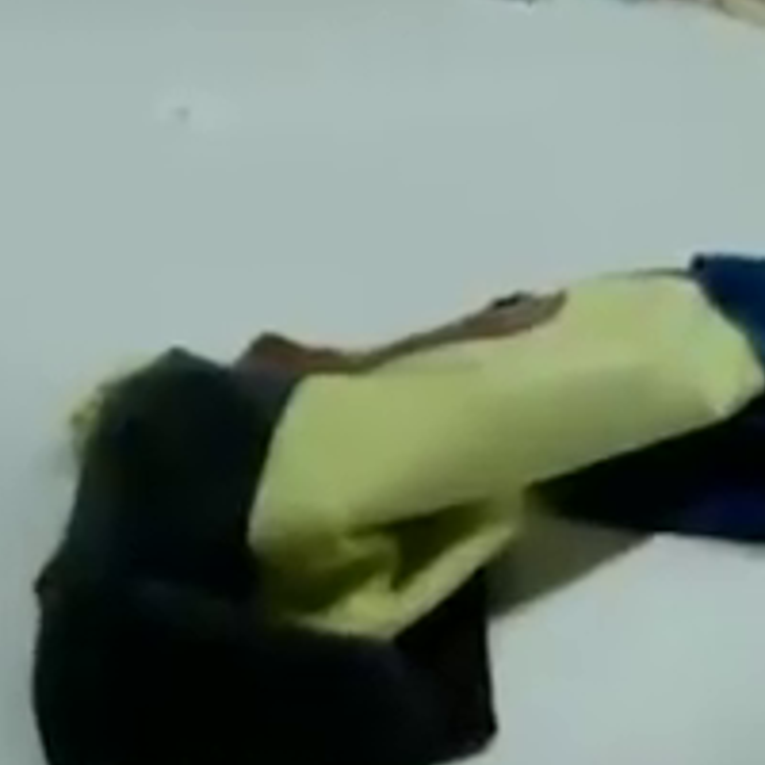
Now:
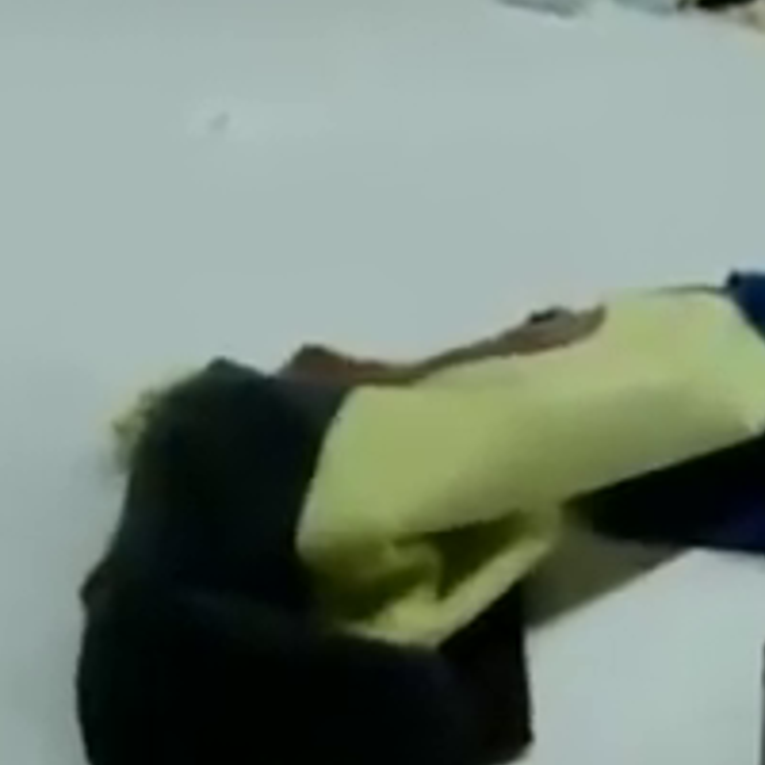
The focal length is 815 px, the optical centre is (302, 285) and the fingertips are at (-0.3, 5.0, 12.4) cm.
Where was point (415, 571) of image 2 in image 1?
[370, 562]
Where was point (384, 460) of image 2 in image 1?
[337, 450]
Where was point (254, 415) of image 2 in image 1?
[205, 405]
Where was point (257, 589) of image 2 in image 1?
[209, 582]
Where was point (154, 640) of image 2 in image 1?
[104, 634]
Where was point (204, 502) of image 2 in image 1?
[157, 494]
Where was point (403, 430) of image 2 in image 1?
[357, 419]
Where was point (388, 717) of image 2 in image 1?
[343, 709]
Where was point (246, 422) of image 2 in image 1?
[198, 412]
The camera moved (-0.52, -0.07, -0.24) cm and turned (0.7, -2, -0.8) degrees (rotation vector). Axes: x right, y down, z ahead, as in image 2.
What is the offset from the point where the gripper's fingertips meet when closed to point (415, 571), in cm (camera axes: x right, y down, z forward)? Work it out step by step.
Same point in image 1: (370, 562)
Lens distortion: too large to triangulate
Depth by eye: about 18.8 cm
Right of the camera: about 2.7 cm
Down from the camera: about 7.0 cm
Offset = (right, down, depth) - fingertips = (2.7, 7.0, 18.8) - (-0.3, 5.0, 12.4) = (3.0, 2.0, 6.4) cm
Between the fingers? no
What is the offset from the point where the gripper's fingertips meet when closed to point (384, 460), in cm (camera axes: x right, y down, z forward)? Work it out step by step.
Same point in image 1: (337, 450)
Lens distortion: small
Corrected for the turn = (337, 450) rotated by (-0.7, 2, 0.8) degrees = (363, 461)
Parallax in x = 363 - 384 = -21 px
Pixels from centre = 363 - 302 = 61 px
Depth = (focal length * move right - pixels from centre * move ahead) / parallax = (815 * (-0.52) - 61 * (-0.24)) / (-21) = (-423.8 - (-14.64)) / (-21) = -409.16 / (-21) = 19.5 cm
Right of the camera = (x - centre x) * depth / focal length = (384 - 302) * 19.5 / 815 = 2.0 cm
Down from the camera = (y - centre y) * depth / focal length = (460 - 285) * 19.5 / 815 = 4.2 cm
Offset = (right, down, depth) - fingertips = (2.0, 4.2, 19.5) - (-0.3, 5.0, 12.4) = (2.3, -0.8, 7.1) cm
Between the fingers? no
